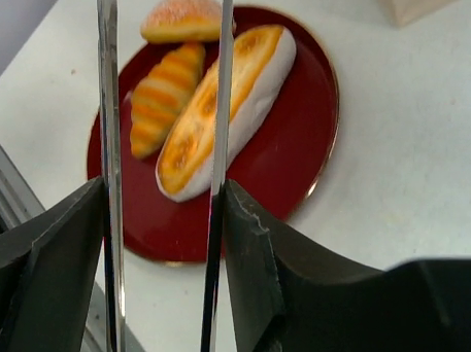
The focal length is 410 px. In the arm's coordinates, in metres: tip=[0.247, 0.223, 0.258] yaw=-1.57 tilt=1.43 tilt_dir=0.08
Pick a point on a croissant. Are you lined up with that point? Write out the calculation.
Croissant: pixel (163, 94)
Where the gripper would land, going straight down: (321, 290)
Offset right in the picture: about -0.121 m
Offset up in the picture: about 0.206 m
Picture right, in the arm's axes = (cos(yaw), sin(yaw)) = (cos(-1.57), sin(-1.57)) = (0.001, -1.000)
Picture up, in the arm's axes = (-sin(yaw), cos(yaw)) = (1.000, 0.001)
Move = offset right * picture right + offset up * picture up = -0.121 * (0.001, -1.000) + 0.206 * (1.000, 0.001) = (0.206, 0.121) m
Goal = tip + move = (0.247, 0.223) + (0.206, 0.121) = (0.453, 0.344) m
Length of the move = sqrt(0.206^2 + 0.121^2) = 0.239 m
Lined up (within 0.02 m)? 0.239 >= 0.02, so no
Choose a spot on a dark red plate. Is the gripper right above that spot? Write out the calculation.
Dark red plate: pixel (279, 164)
Where the gripper would land, going straight down: (321, 290)
Offset right in the picture: about -0.018 m
Offset up in the picture: about 0.116 m
Picture right, in the arm's axes = (cos(yaw), sin(yaw)) = (cos(-1.57), sin(-1.57)) = (0.001, -1.000)
Picture up, in the arm's axes = (-sin(yaw), cos(yaw)) = (1.000, 0.001)
Move = offset right * picture right + offset up * picture up = -0.018 * (0.001, -1.000) + 0.116 * (1.000, 0.001) = (0.116, 0.018) m
Goal = tip + move = (0.247, 0.223) + (0.116, 0.018) = (0.363, 0.241) m
Length of the move = sqrt(0.116^2 + 0.018^2) = 0.117 m
Lined up (within 0.02 m)? 0.117 >= 0.02, so no
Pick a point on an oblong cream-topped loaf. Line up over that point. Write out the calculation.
Oblong cream-topped loaf: pixel (266, 49)
Where the gripper would land, going straight down: (321, 290)
Offset right in the picture: about -0.003 m
Offset up in the picture: about 0.217 m
Picture right, in the arm's axes = (cos(yaw), sin(yaw)) = (cos(-1.57), sin(-1.57)) = (0.001, -1.000)
Picture up, in the arm's axes = (-sin(yaw), cos(yaw)) = (1.000, 0.001)
Move = offset right * picture right + offset up * picture up = -0.003 * (0.001, -1.000) + 0.217 * (1.000, 0.001) = (0.217, 0.003) m
Goal = tip + move = (0.247, 0.223) + (0.217, 0.003) = (0.464, 0.226) m
Length of the move = sqrt(0.217^2 + 0.003^2) = 0.217 m
Lined up before moving (within 0.02 m)? 0.217 >= 0.02, so no
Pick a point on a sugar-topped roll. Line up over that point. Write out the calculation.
Sugar-topped roll: pixel (183, 19)
Where the gripper would land, going straight down: (321, 290)
Offset right in the picture: about -0.082 m
Offset up in the picture: about 0.279 m
Picture right, in the arm's axes = (cos(yaw), sin(yaw)) = (cos(-1.57), sin(-1.57)) = (0.001, -1.000)
Picture up, in the arm's axes = (-sin(yaw), cos(yaw)) = (1.000, 0.001)
Move = offset right * picture right + offset up * picture up = -0.082 * (0.001, -1.000) + 0.279 * (1.000, 0.001) = (0.279, 0.082) m
Goal = tip + move = (0.247, 0.223) + (0.279, 0.082) = (0.526, 0.305) m
Length of the move = sqrt(0.279^2 + 0.082^2) = 0.291 m
Lined up before moving (within 0.02 m)? 0.291 >= 0.02, so no
